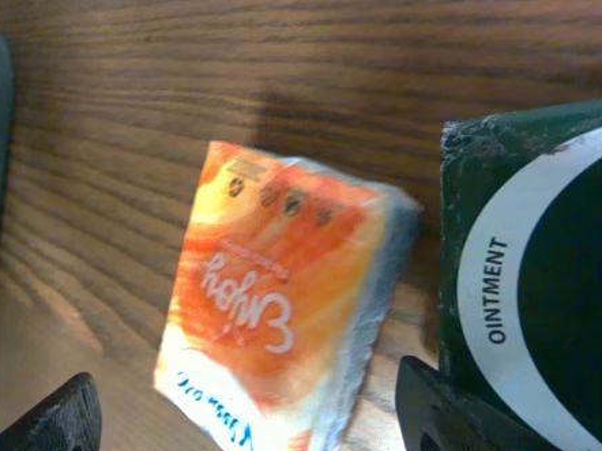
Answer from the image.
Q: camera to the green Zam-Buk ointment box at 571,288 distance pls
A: 69 millimetres
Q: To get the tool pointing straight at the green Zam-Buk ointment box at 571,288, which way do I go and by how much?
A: right: 52 millimetres, up: 36 millimetres
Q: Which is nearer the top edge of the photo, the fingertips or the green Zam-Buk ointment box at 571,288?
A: the green Zam-Buk ointment box at 571,288
